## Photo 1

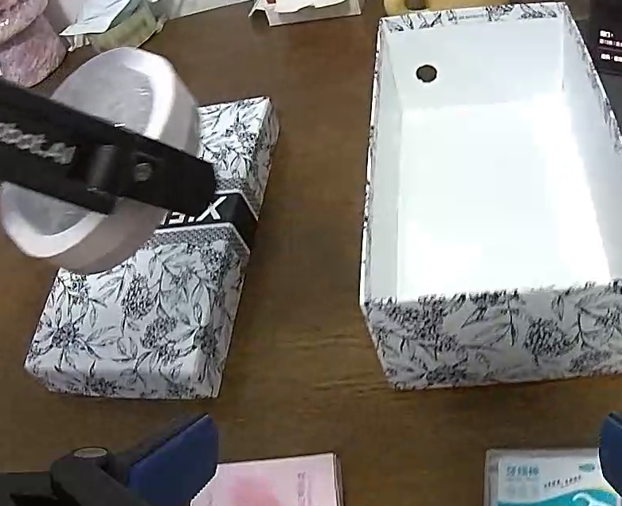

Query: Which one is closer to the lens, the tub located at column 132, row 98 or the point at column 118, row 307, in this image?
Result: tub located at column 132, row 98
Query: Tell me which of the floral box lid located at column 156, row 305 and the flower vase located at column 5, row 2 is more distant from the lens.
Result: flower vase
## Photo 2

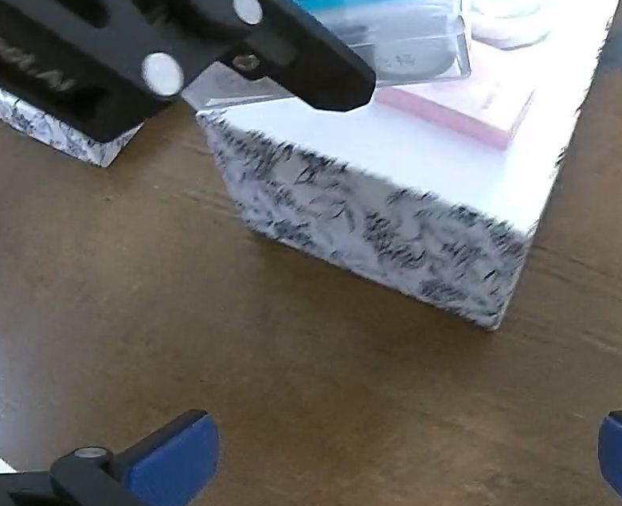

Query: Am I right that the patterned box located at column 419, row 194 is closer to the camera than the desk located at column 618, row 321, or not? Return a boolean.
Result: True
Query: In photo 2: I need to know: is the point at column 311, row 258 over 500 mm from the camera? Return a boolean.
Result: False
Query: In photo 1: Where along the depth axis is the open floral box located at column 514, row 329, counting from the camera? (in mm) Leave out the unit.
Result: 293
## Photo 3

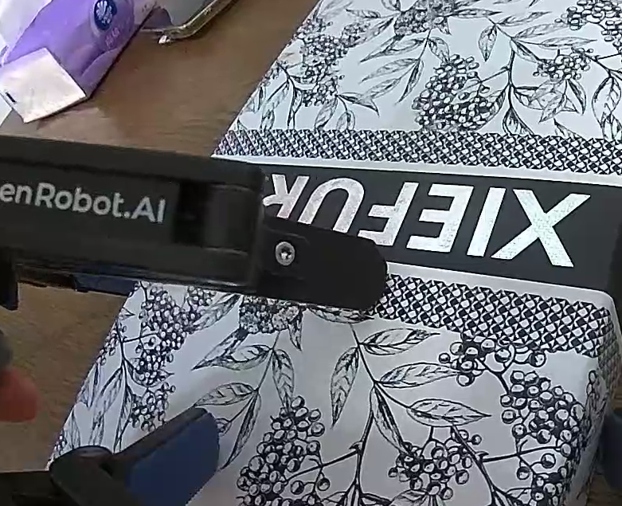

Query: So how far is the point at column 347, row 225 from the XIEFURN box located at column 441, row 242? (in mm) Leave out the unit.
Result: 27
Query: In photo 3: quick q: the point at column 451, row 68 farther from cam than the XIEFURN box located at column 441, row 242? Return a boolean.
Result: True
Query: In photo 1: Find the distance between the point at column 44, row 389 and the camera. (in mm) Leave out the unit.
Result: 444
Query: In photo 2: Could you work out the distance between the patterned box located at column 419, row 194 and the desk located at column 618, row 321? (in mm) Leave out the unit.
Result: 145
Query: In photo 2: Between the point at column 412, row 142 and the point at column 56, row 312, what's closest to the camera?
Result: point at column 412, row 142
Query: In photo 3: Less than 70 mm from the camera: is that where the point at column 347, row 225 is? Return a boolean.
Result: False
